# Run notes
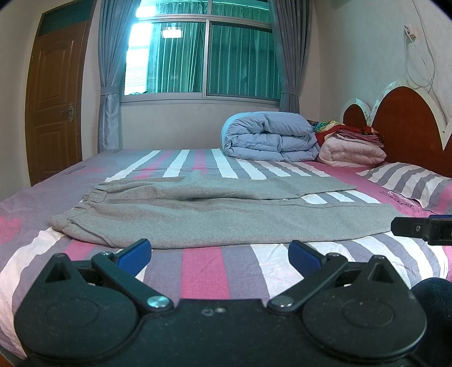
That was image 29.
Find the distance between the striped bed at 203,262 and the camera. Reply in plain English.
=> The striped bed at 203,262 sits 10.9 in from the camera.
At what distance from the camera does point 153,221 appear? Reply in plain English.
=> Point 153,221 is at a depth of 15.5 in.
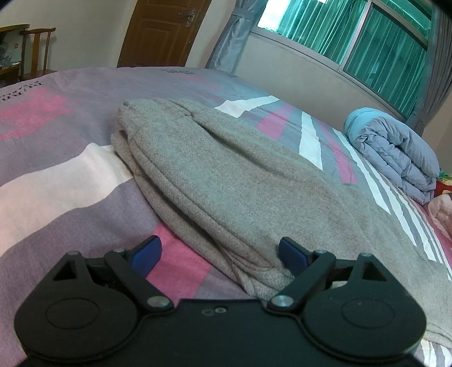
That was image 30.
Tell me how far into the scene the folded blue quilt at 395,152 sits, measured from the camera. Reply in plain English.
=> The folded blue quilt at 395,152 has a depth from the camera of 27.1 in.
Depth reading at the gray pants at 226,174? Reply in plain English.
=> The distance between the lens and the gray pants at 226,174 is 7.6 in.
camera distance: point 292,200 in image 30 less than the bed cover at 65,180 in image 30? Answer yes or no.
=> no
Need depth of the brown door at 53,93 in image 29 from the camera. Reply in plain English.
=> From where the picture was taken, the brown door at 53,93 in image 29 is about 56.8 in away.
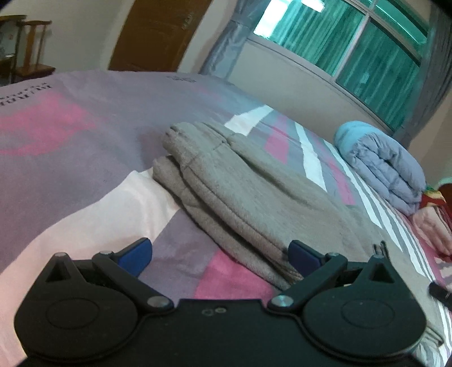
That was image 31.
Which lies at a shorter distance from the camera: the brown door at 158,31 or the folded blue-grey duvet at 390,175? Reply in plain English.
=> Looking at the brown door at 158,31 and the folded blue-grey duvet at 390,175, what sits nearer the lens is the folded blue-grey duvet.
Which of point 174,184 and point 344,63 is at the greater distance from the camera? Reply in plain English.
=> Depth comparison of point 174,184 and point 344,63: the farther is point 344,63.
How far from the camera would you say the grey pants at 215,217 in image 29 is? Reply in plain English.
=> The depth of the grey pants at 215,217 in image 29 is 16.3 in.
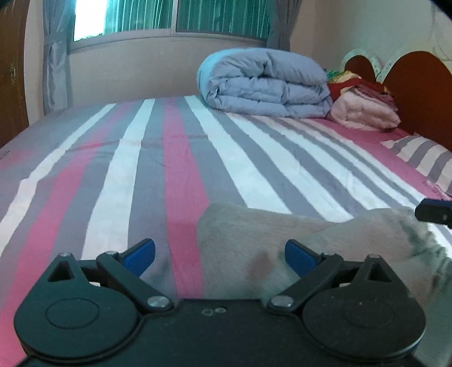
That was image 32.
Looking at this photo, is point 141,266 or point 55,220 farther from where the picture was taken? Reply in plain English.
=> Comparing how far point 141,266 and point 55,220 are from the camera, the farther is point 55,220.
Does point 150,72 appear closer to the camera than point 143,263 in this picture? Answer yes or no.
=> no
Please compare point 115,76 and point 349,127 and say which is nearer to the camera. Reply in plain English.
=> When point 115,76 and point 349,127 are compared by distance to the camera, the closer is point 349,127.
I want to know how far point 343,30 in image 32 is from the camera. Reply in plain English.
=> The distance between the lens and point 343,30 in image 32 is 42.5 in.
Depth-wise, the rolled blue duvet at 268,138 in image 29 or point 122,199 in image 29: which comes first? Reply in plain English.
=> Out of the rolled blue duvet at 268,138 in image 29 and point 122,199 in image 29, closest to the camera is point 122,199 in image 29.
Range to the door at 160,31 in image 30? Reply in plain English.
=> The range from the camera to the door at 160,31 in image 30 is 57.0 in.
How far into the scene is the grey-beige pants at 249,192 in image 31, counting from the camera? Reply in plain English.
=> The depth of the grey-beige pants at 249,192 in image 31 is 7.2 in.
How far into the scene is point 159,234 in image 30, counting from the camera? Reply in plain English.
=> The camera depth at point 159,234 in image 30 is 5.4 in.
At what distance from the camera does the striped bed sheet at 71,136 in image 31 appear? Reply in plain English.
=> Measured from the camera, the striped bed sheet at 71,136 in image 31 is 6.8 in away.
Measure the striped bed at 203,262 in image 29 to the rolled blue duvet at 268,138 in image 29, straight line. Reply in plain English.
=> distance from the striped bed at 203,262 in image 29 to the rolled blue duvet at 268,138 in image 29 is roughly 37.4 in
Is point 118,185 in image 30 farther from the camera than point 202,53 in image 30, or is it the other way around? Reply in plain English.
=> Of point 118,185 in image 30 and point 202,53 in image 30, the one sitting further away is point 202,53 in image 30.
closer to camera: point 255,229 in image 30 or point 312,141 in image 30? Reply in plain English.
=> Between point 312,141 in image 30 and point 255,229 in image 30, the nearer to the camera turns out to be point 255,229 in image 30.
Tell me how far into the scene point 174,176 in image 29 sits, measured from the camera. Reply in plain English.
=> Point 174,176 in image 29 appears at a camera distance of 28.1 in.
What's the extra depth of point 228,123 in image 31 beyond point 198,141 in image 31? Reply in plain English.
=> Point 228,123 in image 31 is more remote from the camera than point 198,141 in image 31 by 9.4 in.
